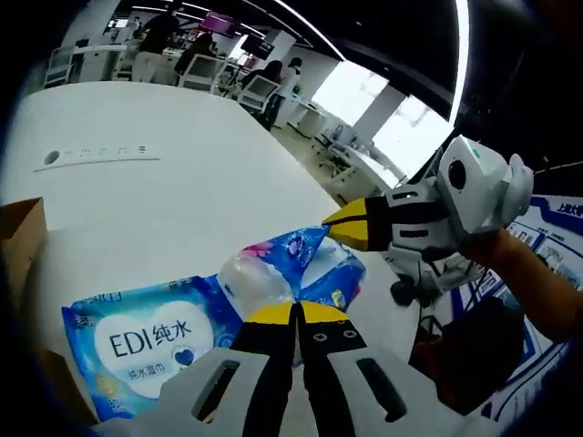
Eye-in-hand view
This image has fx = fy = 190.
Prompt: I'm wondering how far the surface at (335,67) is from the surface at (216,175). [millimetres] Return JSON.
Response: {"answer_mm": 5875}

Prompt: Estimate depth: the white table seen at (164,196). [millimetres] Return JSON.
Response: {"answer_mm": 232}

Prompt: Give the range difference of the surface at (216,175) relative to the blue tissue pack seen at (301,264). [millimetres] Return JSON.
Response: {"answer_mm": 201}

